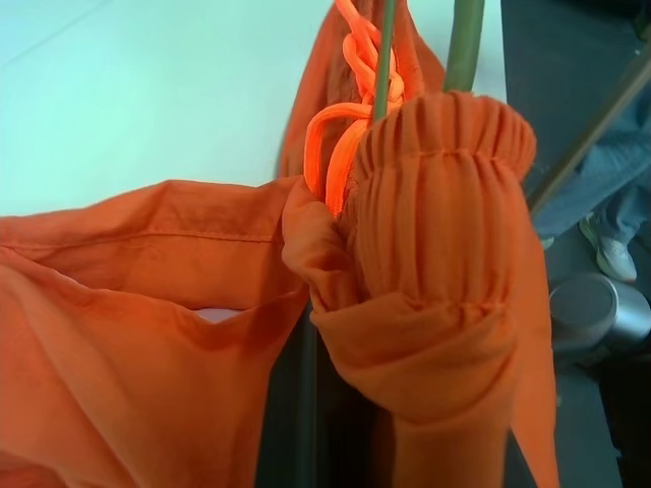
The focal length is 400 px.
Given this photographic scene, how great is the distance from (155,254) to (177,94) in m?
0.197

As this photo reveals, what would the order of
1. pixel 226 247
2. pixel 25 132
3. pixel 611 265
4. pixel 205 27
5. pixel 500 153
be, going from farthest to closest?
pixel 611 265, pixel 205 27, pixel 25 132, pixel 226 247, pixel 500 153

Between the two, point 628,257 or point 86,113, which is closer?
point 86,113

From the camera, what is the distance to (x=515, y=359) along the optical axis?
0.065 m

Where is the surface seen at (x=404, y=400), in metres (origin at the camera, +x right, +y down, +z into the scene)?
(0.013, 0.025, 0.064)

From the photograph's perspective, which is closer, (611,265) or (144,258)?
(144,258)

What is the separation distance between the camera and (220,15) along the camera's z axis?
351mm

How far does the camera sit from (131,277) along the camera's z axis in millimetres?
123

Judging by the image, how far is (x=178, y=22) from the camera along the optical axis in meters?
0.334

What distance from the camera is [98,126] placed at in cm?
24.7

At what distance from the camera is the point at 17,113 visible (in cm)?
24.2

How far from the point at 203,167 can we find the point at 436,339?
8.13 inches

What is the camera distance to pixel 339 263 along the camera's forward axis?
0.071m

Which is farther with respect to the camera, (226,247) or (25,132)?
(25,132)

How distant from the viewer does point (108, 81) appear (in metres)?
0.274

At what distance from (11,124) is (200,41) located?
15.4cm

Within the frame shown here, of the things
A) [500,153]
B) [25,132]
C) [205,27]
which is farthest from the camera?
[205,27]

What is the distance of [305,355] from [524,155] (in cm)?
4.7

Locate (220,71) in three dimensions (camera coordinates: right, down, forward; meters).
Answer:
(-0.079, -0.133, 0.301)

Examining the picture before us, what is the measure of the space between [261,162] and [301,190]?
15.1 centimetres

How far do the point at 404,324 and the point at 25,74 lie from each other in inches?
12.67

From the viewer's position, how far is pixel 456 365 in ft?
0.206

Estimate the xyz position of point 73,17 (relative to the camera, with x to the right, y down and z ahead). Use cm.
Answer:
(-20.2, -18.4, 31.5)
